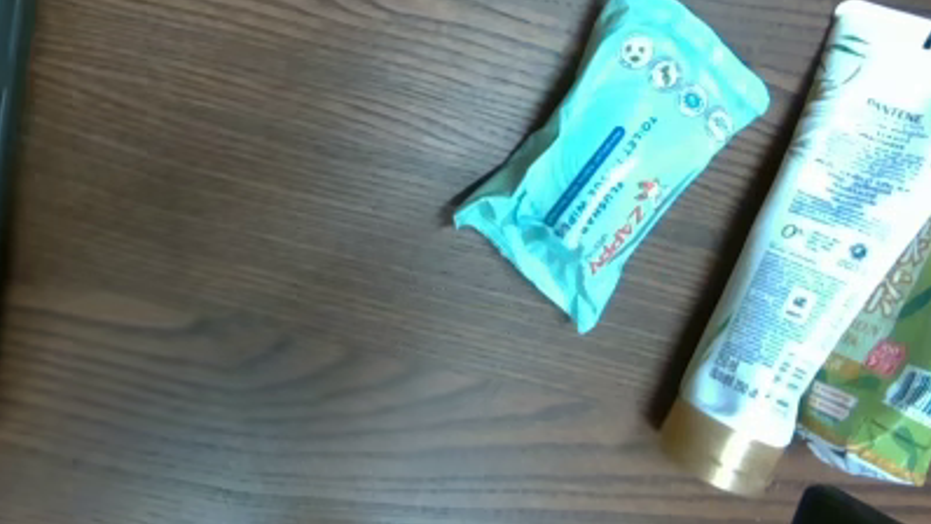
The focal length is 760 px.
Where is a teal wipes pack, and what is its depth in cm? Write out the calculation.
Location: (665, 97)
Endpoints: (517, 265), (705, 26)
Size in the image = √((705 − 517)² + (265 − 26)²) = 304 px
Real size ≈ 12.3 cm
Distance from the camera = focal length × real size ÷ size in the image = 760 × 12.3 ÷ 304 = 30.8 cm
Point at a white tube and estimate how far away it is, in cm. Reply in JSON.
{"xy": [920, 83], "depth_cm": 30.8}
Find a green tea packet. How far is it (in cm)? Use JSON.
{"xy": [878, 398], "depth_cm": 30.3}
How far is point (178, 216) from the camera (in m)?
0.34
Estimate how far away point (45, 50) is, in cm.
33.0
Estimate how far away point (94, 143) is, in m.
0.34
